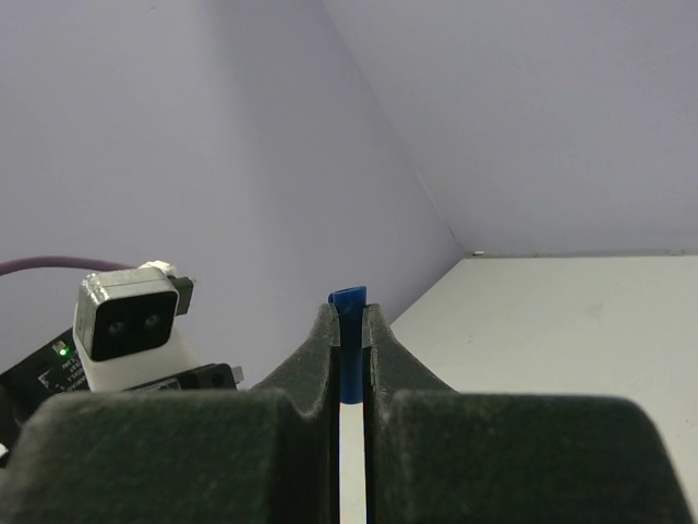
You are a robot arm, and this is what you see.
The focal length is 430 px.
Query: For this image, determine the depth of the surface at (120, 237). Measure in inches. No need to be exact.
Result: 26in
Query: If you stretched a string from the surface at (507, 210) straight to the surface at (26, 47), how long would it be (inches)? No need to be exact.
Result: 31in
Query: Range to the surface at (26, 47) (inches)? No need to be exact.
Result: 24in
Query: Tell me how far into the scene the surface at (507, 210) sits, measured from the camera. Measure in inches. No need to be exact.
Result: 31in
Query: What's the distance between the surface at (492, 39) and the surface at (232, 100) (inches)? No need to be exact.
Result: 17in
